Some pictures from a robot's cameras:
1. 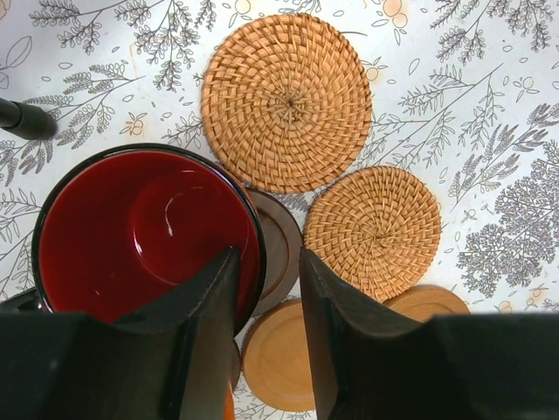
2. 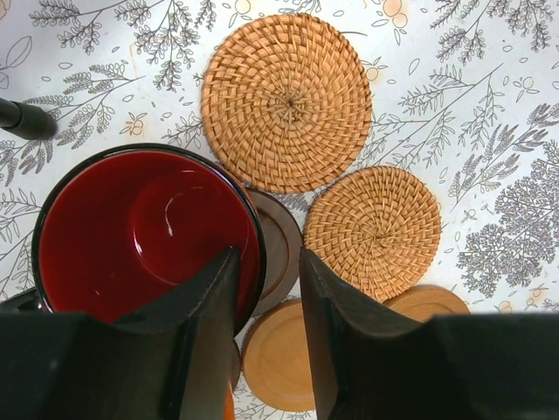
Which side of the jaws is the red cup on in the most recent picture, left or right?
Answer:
left
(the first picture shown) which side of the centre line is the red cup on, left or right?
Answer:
left
